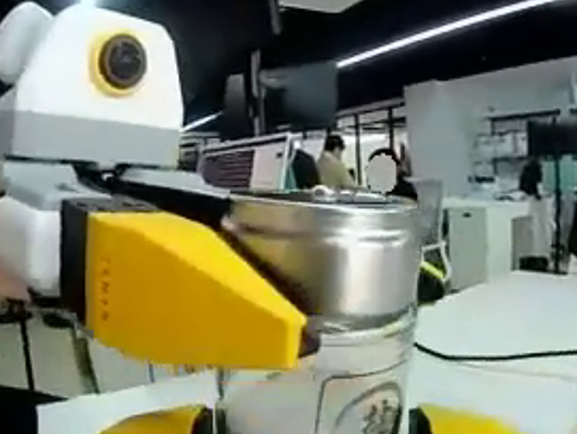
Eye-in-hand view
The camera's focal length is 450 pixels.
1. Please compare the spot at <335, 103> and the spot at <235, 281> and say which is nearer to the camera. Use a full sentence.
Depth-wise, of the spot at <335, 103> and the spot at <235, 281>, the nearer is the spot at <235, 281>.
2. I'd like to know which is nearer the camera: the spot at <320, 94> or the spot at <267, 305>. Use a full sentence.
Looking at the spot at <320, 94> and the spot at <267, 305>, what sits nearer the lens is the spot at <267, 305>.
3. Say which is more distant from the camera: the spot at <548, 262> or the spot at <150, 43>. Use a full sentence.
Measured from the camera, the farther of the spot at <548, 262> and the spot at <150, 43> is the spot at <548, 262>.
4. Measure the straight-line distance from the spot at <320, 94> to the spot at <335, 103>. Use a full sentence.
The straight-line distance between the spot at <320, 94> and the spot at <335, 103> is 8.3 centimetres.
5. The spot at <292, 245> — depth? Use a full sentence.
From the viewpoint of this photo, the spot at <292, 245> is 8.0 centimetres away.
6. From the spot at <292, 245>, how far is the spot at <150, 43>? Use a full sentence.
The spot at <292, 245> and the spot at <150, 43> are 12.6 centimetres apart.
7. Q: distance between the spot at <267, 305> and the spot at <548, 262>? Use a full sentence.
Measured in 3D, the distance from the spot at <267, 305> to the spot at <548, 262> is 417.9 centimetres.
